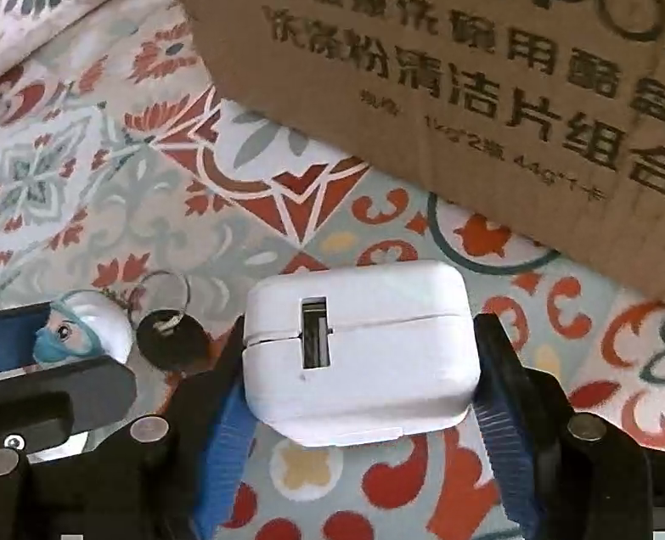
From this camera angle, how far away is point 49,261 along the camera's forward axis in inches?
7.50

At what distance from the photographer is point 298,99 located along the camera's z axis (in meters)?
0.168

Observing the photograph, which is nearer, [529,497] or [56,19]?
[529,497]

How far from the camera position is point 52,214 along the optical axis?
20.4cm

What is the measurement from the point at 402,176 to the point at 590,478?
119mm

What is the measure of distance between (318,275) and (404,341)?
22 mm

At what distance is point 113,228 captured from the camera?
0.192 metres

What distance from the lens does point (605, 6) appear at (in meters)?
0.071

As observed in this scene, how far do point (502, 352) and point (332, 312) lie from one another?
3.3 cm

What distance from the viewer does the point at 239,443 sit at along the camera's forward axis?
0.308ft

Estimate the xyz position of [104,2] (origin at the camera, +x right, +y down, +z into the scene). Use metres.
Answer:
(-0.155, -0.170, 0.290)

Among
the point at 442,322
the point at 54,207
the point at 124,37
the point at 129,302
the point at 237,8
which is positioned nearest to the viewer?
the point at 442,322

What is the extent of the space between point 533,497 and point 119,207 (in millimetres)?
181

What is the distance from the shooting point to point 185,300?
0.554 ft

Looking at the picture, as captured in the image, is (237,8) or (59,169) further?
(59,169)

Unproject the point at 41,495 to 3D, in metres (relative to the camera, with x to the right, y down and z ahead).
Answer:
(-0.047, 0.038, 0.069)

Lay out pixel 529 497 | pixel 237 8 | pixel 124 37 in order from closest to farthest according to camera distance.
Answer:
pixel 529 497
pixel 237 8
pixel 124 37

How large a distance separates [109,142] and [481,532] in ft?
0.690

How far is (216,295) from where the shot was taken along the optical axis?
0.167 meters

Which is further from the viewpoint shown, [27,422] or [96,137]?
[96,137]

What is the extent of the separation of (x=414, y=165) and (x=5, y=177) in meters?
0.204

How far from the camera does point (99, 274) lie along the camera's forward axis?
182 mm

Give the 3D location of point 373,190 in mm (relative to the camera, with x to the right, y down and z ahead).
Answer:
(14, -27, 174)
